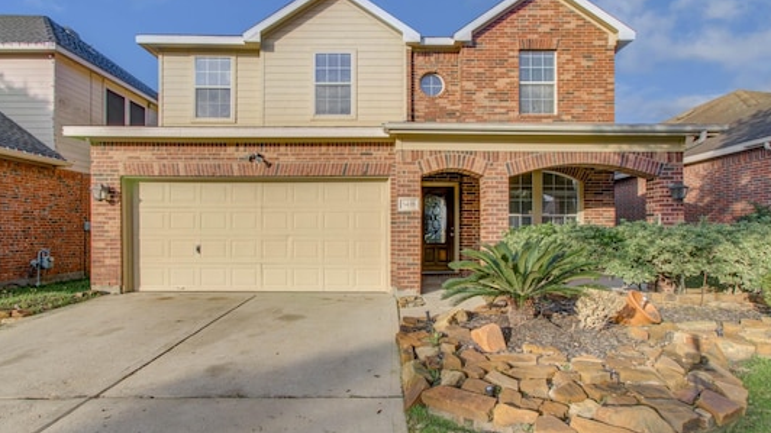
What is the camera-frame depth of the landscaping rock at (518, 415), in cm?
265.5
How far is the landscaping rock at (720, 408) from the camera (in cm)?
270.5
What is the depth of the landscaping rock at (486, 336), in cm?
382.0
